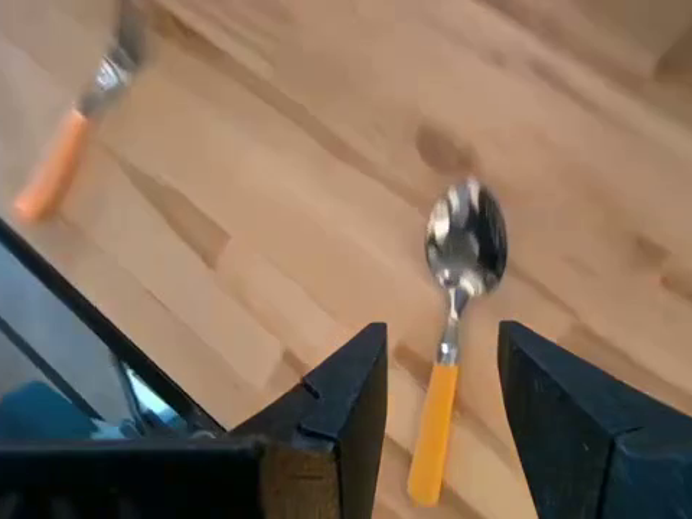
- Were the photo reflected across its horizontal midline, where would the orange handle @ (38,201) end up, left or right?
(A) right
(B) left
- (B)
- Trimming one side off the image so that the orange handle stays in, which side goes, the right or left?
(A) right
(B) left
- (A)
